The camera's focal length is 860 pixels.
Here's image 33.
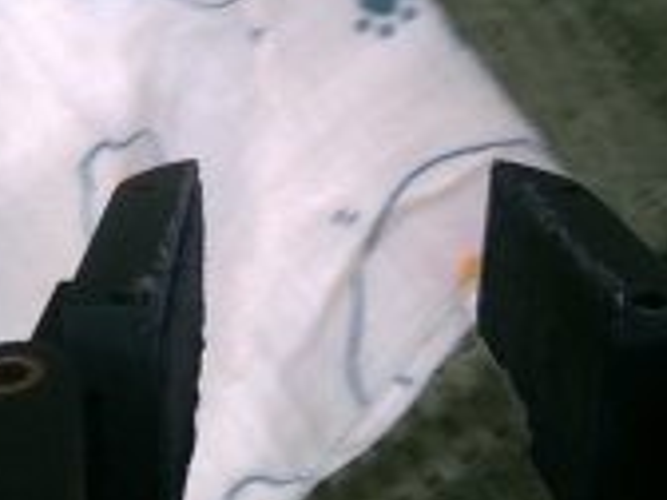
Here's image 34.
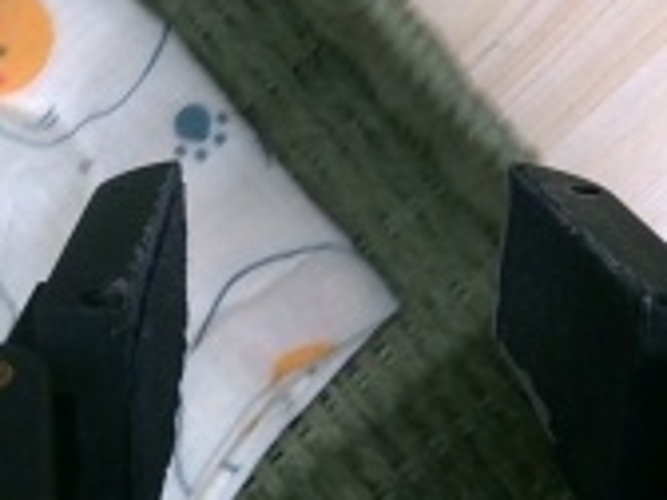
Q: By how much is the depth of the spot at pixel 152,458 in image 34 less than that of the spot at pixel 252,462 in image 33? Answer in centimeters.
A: 12.3
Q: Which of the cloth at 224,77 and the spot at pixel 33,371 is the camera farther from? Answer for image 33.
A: cloth at 224,77
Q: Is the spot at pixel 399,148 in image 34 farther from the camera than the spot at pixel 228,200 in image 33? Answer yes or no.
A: Yes
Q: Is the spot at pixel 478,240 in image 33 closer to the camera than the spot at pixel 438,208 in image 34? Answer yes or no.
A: Yes
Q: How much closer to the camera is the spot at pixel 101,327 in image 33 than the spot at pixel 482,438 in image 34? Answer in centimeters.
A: 17.8
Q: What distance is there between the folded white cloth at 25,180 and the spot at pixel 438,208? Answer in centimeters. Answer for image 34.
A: 11.4
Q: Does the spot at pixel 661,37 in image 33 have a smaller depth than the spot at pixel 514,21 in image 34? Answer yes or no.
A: Yes
